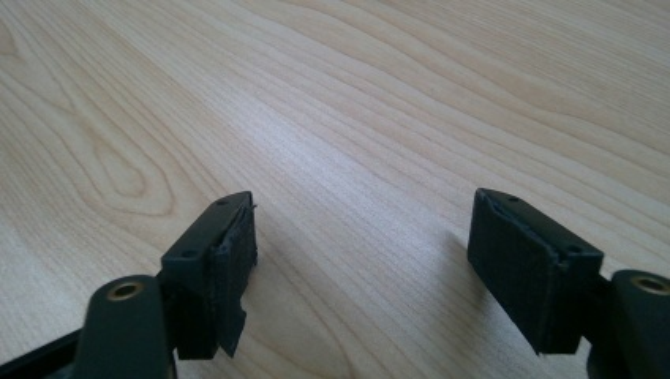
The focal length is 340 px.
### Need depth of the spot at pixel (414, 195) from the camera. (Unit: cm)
11.6 cm, roughly.

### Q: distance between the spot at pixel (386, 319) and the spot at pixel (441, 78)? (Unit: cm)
It's about 10.1 cm.

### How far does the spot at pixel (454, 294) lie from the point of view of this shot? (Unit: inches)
Maybe 3.9 in.

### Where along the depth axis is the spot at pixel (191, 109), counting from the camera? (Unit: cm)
Its depth is about 13.7 cm.

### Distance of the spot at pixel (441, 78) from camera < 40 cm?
yep

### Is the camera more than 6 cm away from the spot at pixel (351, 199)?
yep

